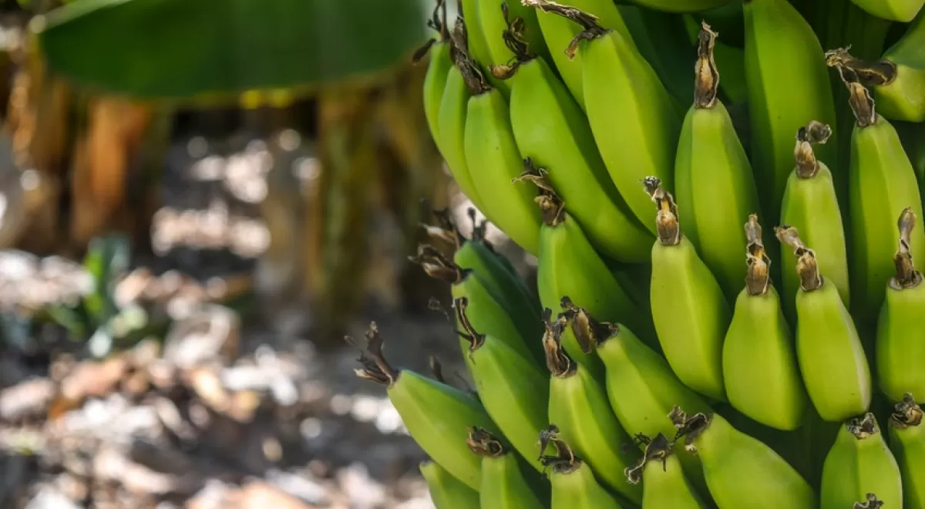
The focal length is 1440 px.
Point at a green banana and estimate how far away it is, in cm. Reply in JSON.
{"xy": [714, 176], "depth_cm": 65.9}
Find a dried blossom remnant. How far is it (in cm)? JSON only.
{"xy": [706, 69], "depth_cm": 64.6}
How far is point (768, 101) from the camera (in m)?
0.68
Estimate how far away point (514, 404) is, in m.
0.74
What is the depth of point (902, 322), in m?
0.64
